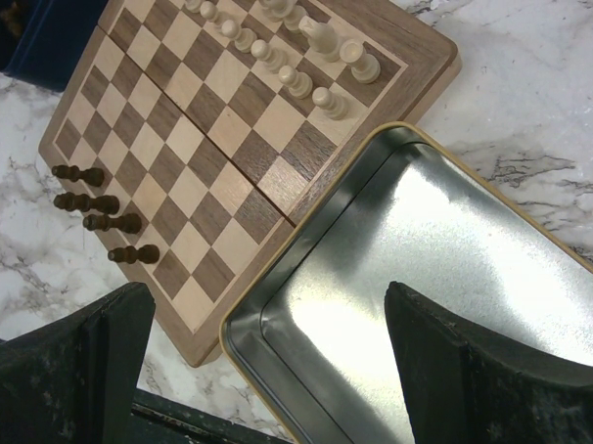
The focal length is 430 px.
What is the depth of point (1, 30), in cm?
47.7
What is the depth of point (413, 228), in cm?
26.9
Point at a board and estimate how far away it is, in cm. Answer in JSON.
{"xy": [219, 154], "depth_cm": 31.8}
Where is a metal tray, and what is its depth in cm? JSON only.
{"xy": [412, 224], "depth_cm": 27.0}
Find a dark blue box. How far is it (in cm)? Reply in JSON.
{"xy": [38, 59], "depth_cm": 40.8}
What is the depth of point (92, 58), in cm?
39.1
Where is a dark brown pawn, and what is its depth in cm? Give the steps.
Location: (127, 254)
Edge pixels: (108, 254), (159, 254)
Span in the image = 159 − 108 = 51 px
Actual span ≈ 4.2 cm
Distance from the camera = focal length × actual span / span in the image = 430 × 4.2 / 51 = 35.4 cm
